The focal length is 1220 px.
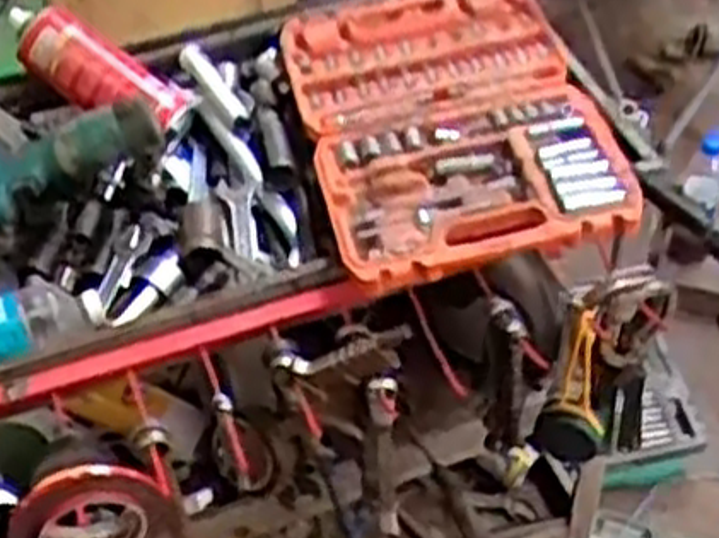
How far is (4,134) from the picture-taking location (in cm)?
109.6

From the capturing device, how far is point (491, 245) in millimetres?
950

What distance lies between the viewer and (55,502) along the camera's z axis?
2.909 ft

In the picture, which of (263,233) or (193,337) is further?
(263,233)

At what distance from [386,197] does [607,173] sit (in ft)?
0.592

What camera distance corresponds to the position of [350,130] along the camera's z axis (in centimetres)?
104.0

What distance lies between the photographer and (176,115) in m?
1.121

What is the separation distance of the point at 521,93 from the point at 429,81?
3.45 inches

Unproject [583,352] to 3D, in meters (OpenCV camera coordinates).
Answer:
(0.194, 0.073, 1.052)

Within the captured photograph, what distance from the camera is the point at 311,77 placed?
3.736ft

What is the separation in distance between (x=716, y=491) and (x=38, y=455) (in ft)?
3.370

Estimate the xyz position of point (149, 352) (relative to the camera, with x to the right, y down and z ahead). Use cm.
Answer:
(-16.1, 6.5, 94.8)

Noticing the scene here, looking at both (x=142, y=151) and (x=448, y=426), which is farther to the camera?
(x=448, y=426)

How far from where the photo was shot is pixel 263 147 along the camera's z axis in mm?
1093

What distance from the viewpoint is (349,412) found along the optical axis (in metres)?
0.985

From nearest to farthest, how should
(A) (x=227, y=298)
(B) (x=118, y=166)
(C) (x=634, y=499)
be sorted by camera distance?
(A) (x=227, y=298) < (B) (x=118, y=166) < (C) (x=634, y=499)

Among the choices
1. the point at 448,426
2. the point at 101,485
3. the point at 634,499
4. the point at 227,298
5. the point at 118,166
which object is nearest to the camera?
the point at 101,485

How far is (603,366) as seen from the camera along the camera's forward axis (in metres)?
1.069

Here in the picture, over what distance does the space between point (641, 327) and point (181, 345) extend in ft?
1.267

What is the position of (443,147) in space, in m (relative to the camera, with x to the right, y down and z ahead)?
(0.071, -0.102, 1.035)

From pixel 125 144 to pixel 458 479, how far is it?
0.698m

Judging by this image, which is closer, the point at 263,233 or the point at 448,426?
the point at 263,233

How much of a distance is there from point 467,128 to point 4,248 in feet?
1.347
